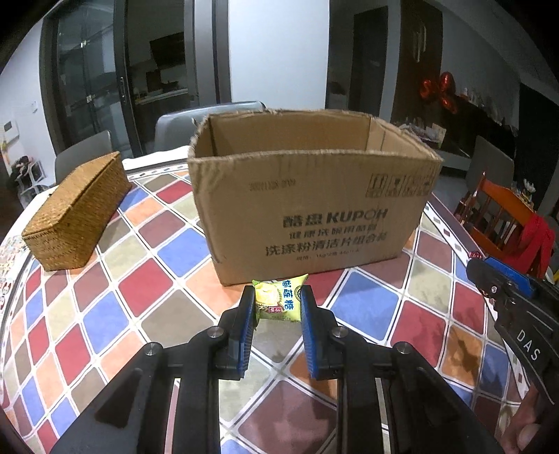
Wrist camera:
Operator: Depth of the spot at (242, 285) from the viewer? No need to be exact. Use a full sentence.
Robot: The distance from the camera to the spot at (242, 285) comes out to 9 in.
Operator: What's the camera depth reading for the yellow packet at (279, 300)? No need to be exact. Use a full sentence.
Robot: From where the picture was taken, the yellow packet at (279, 300) is about 4 in away.
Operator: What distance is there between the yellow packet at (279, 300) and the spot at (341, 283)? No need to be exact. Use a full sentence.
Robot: Measured point to point, the yellow packet at (279, 300) and the spot at (341, 283) are 6 in apart.
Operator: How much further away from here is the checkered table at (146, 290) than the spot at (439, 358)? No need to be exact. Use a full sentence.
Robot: In this image, the checkered table at (146, 290) is behind the spot at (439, 358) by roughly 3 in.
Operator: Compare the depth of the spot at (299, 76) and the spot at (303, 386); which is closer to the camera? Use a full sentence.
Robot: The nearer to the camera, of the spot at (299, 76) and the spot at (303, 386), is the spot at (303, 386).
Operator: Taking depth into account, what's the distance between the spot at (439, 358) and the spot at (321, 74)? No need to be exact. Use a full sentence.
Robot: In the real scene, the spot at (439, 358) and the spot at (321, 74) are separated by 56 in, point to point.
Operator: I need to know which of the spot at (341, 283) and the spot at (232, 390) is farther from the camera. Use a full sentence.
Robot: Between the spot at (341, 283) and the spot at (232, 390), the one lying at greater depth is the spot at (341, 283).
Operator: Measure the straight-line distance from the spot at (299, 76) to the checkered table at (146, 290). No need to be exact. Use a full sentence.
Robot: The distance of the spot at (299, 76) from the checkered table at (146, 290) is about 53 in.
